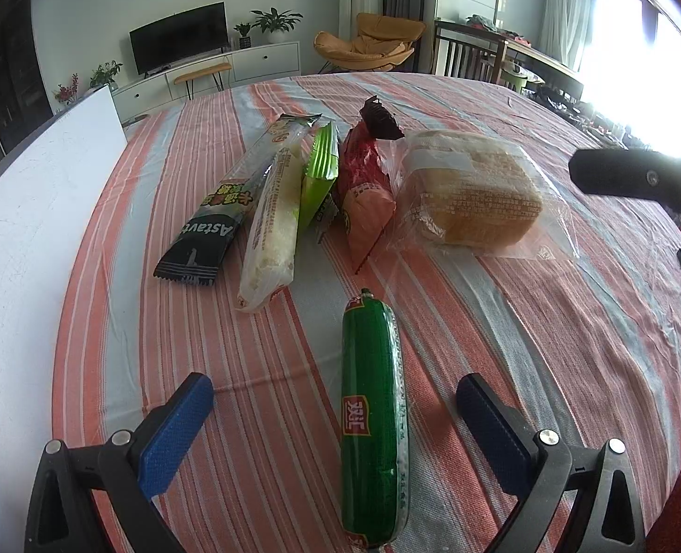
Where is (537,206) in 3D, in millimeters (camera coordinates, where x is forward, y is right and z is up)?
(129, 110, 40)

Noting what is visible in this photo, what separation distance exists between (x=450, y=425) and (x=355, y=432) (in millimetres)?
45

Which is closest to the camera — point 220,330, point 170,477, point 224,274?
point 170,477

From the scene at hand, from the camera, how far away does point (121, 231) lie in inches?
6.72

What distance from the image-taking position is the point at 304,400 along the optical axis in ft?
0.35

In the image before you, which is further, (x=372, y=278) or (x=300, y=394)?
(x=372, y=278)

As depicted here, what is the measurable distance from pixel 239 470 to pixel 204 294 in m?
0.09

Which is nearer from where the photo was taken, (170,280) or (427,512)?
(427,512)

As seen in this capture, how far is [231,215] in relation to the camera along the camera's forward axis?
0.15m

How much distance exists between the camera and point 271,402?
0.345ft

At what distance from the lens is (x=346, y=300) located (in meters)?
0.14

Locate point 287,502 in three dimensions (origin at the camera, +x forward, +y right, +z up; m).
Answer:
(0.080, -0.019, -0.083)

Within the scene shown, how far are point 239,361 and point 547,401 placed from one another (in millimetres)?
147

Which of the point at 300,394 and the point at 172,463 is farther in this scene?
the point at 300,394

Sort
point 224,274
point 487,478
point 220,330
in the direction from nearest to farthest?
point 487,478 < point 220,330 < point 224,274

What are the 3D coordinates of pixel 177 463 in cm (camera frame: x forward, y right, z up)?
(6.7, -5.3, -6.0)

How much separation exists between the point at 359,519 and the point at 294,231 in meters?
0.12

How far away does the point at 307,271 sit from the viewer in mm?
147

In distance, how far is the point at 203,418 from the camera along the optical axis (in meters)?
0.09

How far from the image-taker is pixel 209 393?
10.0 centimetres

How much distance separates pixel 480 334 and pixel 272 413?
0.10 m

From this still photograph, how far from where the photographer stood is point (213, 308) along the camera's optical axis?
132 millimetres

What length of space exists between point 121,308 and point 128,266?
33mm
